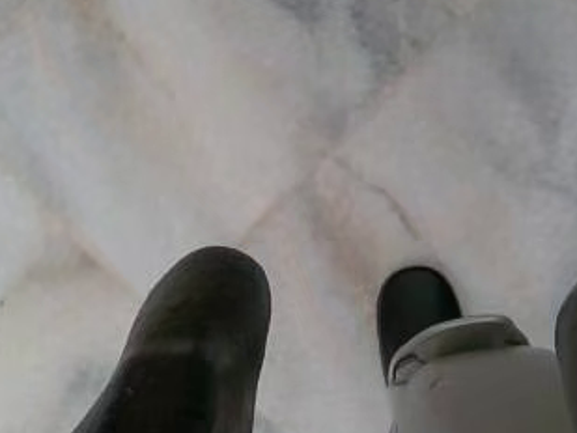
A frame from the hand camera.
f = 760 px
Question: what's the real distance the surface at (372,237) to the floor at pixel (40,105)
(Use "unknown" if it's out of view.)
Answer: ~294 millimeters

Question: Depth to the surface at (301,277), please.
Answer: ~613 millimeters

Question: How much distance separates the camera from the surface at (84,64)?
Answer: ~639 millimeters

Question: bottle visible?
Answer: No

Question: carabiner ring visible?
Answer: No

